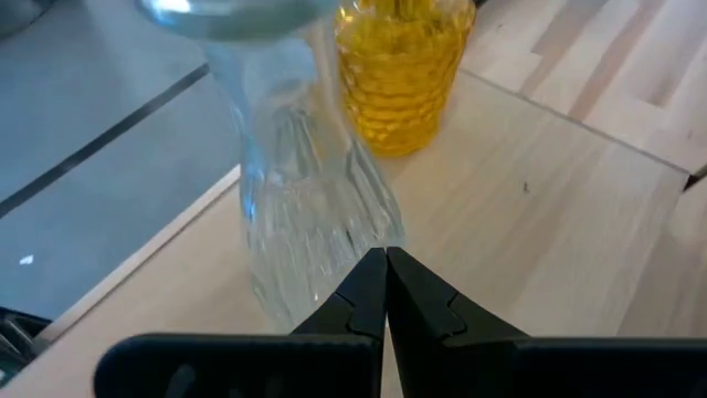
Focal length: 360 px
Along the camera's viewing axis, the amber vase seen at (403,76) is 16.0 cm out.
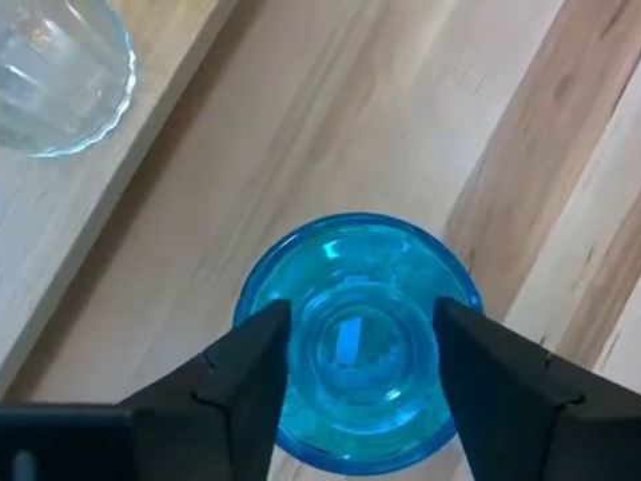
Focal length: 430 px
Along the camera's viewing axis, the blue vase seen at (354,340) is 11.0 cm out.
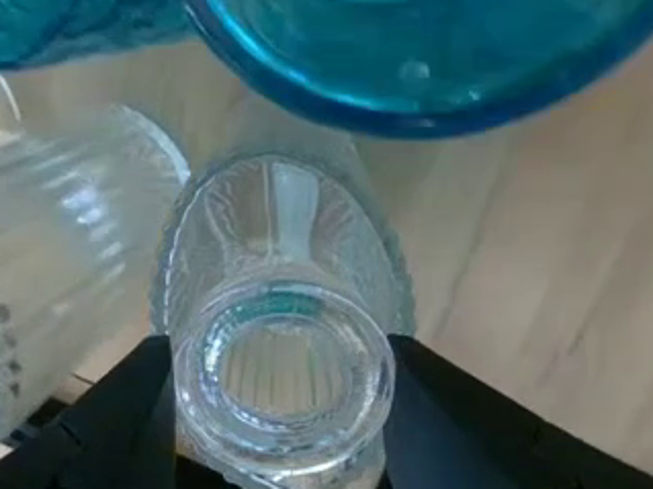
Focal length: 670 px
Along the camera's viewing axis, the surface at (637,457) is 22.8 cm out.
